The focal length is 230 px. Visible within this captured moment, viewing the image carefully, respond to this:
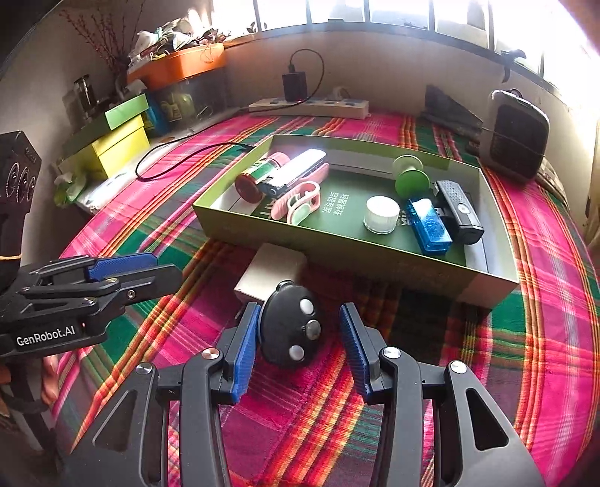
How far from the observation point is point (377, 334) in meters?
0.09

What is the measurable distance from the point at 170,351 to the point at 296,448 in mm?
100

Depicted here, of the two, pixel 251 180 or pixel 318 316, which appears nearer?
pixel 318 316

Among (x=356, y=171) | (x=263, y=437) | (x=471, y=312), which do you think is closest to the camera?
(x=263, y=437)

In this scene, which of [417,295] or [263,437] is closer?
[263,437]

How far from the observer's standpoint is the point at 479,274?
104mm

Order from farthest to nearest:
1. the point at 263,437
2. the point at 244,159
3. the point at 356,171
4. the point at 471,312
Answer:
1. the point at 356,171
2. the point at 244,159
3. the point at 471,312
4. the point at 263,437

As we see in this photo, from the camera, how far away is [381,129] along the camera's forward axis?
1.114 feet

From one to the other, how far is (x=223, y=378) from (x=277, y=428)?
2.23 inches

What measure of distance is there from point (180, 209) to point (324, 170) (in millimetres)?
161

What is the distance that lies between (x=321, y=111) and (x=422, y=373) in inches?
17.95

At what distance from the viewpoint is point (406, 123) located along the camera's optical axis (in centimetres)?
36.3

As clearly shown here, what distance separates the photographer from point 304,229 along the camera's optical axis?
0.14 metres

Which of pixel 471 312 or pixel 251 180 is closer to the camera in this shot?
pixel 471 312

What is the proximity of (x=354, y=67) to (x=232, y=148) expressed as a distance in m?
0.34

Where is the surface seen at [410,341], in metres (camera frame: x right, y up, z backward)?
(0.067, -0.054, -0.120)

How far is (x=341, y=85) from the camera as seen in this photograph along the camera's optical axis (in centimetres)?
42.5

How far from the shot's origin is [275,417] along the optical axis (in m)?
0.10

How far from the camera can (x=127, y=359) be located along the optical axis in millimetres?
121

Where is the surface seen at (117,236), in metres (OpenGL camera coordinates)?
(-0.219, 0.018, -0.216)

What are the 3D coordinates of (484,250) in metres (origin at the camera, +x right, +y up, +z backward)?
(0.161, 0.001, -0.152)

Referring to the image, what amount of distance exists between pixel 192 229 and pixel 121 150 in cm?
39.1

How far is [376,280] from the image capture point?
147 millimetres
